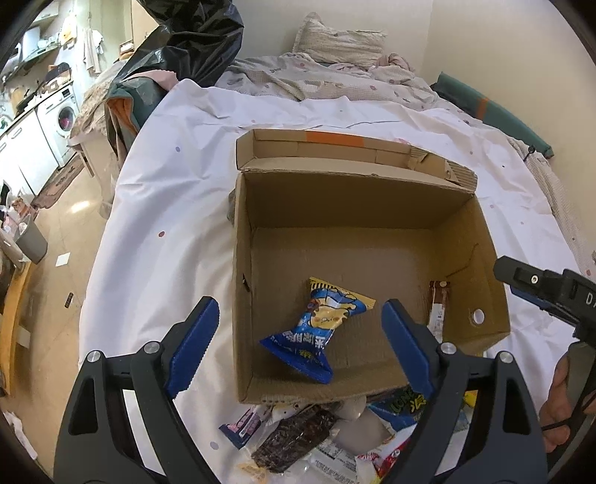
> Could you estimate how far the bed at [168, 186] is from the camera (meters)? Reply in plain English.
The z-distance from the camera to the bed at [168, 186] is 0.311 meters.
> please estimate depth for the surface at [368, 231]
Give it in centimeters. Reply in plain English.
Looking through the camera, the surface at [368, 231] is about 28.8 centimeters away.
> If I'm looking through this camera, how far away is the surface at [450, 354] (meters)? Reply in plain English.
Relative to the camera, the surface at [450, 354] sits at a depth of 0.062 meters.
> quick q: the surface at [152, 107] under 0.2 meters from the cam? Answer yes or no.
no
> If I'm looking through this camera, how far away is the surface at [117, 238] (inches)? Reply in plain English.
Seen from the camera, the surface at [117, 238] lies at a depth of 9.5 inches.
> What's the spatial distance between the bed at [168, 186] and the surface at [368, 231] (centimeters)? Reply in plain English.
The segment joining the bed at [168, 186] and the surface at [368, 231] has a length of 30.4 centimeters.
